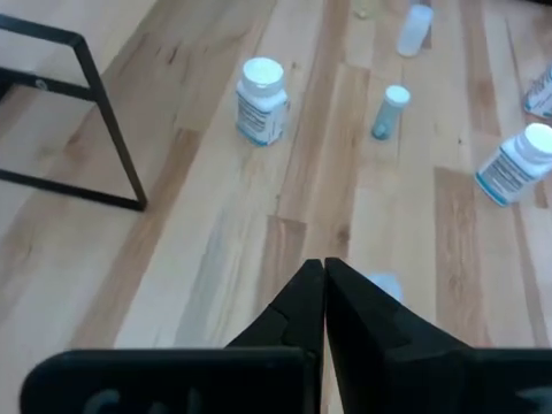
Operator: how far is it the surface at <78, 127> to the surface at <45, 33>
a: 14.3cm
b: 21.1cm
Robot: b: 21.1cm
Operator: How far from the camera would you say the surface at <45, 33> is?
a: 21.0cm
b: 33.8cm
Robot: a: 21.0cm
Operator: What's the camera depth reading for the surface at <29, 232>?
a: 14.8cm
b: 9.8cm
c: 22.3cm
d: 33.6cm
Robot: d: 33.6cm
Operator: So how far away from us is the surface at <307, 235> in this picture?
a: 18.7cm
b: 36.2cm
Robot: b: 36.2cm
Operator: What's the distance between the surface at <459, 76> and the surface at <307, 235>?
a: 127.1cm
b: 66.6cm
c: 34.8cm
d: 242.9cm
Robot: c: 34.8cm
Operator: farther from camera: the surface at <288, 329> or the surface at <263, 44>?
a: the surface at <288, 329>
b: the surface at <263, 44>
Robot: b: the surface at <263, 44>
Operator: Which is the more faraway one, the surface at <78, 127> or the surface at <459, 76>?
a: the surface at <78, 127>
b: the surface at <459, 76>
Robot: b: the surface at <459, 76>
